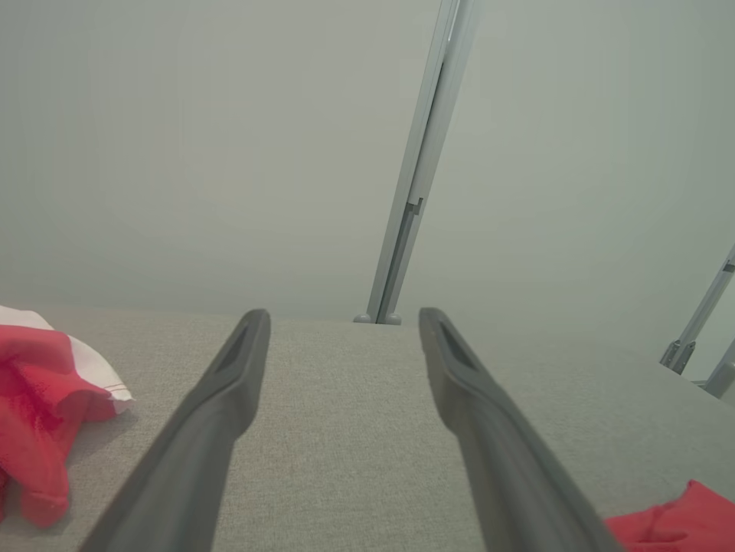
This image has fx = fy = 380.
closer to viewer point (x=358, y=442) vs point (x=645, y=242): Point (x=358, y=442).
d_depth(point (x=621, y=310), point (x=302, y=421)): 72.5 cm.
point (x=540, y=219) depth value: 83.4 cm.
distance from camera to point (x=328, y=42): 58.8 cm.
